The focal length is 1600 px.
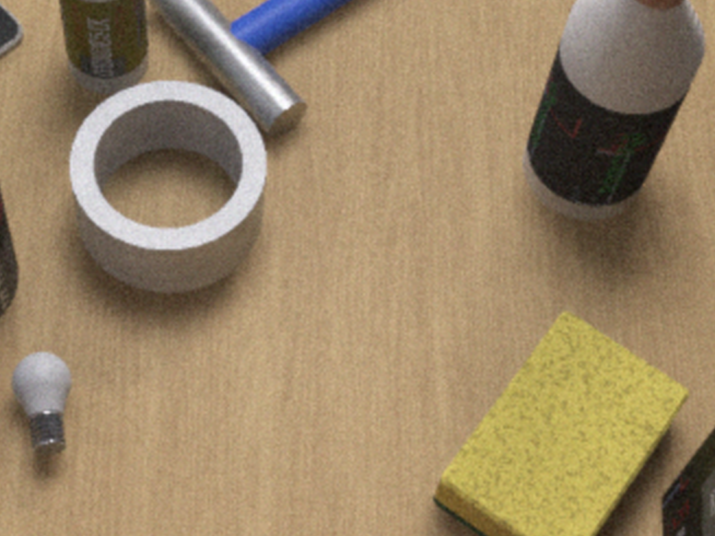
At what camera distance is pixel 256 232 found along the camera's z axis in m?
0.838

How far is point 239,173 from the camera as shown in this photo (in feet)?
2.759

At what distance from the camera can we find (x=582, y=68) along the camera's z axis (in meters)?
0.765

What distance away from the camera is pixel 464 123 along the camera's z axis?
0.891 meters

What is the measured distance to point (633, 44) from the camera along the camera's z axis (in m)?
0.747
